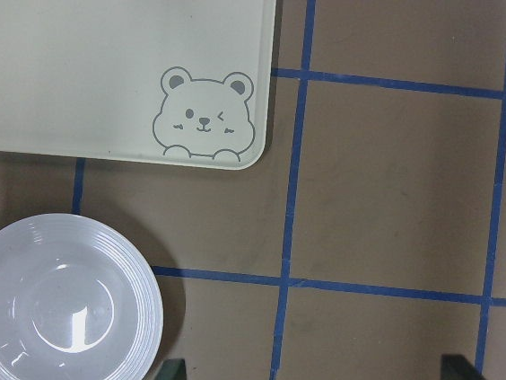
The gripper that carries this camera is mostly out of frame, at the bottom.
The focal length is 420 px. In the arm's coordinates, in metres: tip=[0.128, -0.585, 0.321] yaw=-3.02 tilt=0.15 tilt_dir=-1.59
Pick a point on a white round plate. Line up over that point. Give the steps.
White round plate: at (77, 305)
Where the gripper would land: (285, 276)
Offset right in the picture ≈ -0.240 m
Offset up in the picture ≈ -0.027 m
Picture right, in the arm's axes = (cos(yaw), sin(yaw)) = (cos(-3.02), sin(-3.02)) = (-0.993, -0.121)
Picture up, in the arm's axes = (-sin(yaw), cos(yaw)) = (0.121, -0.993)
Move = offset right × picture right + offset up × picture up = -0.240 × (-0.993, -0.121) + (-0.027) × (0.121, -0.993) = (0.235, 0.056) m
New position = tip + move = (0.128, -0.585) + (0.235, 0.056) = (0.363, -0.529) m
Distance to move = √(0.235² + 0.056²) = 0.242 m
Lined up to begin with (within 0.02 m)? 0.242 ≥ 0.02, so no
